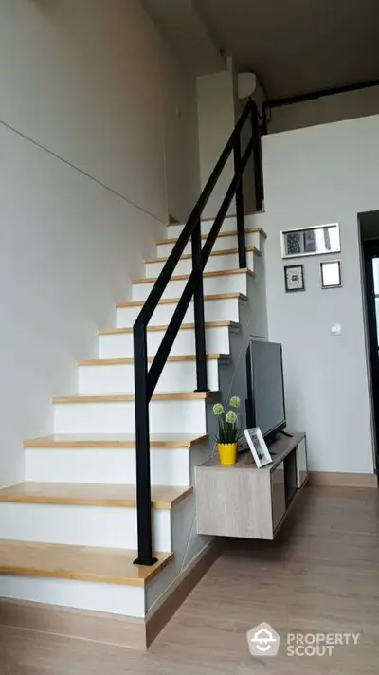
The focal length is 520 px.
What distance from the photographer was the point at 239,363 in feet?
10.2

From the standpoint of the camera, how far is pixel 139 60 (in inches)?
167

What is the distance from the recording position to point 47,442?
2.43m

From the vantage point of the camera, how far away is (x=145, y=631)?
1.75m

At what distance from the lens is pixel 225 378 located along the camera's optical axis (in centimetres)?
282

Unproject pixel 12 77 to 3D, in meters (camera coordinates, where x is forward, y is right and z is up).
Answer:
(2.60, -0.88, 1.29)

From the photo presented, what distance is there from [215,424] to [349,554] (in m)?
0.87

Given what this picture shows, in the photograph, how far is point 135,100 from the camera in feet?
13.4

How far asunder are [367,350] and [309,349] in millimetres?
427

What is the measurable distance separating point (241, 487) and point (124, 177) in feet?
8.10

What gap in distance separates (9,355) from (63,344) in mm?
490

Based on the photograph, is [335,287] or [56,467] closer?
[56,467]

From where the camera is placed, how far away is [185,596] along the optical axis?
208 cm

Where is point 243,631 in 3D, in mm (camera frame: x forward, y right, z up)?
(1811, 189, -1019)

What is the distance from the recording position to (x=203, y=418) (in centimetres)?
249

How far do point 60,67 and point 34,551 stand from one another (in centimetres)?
261

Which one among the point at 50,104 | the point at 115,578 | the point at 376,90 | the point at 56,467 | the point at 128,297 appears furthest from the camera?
the point at 376,90

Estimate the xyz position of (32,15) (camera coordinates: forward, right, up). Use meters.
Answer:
(2.79, -0.84, 1.72)

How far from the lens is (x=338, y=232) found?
396 centimetres

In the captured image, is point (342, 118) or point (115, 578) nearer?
point (115, 578)

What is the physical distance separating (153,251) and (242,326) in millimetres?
1210

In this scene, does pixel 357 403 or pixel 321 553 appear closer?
pixel 321 553

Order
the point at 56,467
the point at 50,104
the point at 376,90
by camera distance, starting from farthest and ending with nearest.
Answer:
1. the point at 376,90
2. the point at 50,104
3. the point at 56,467
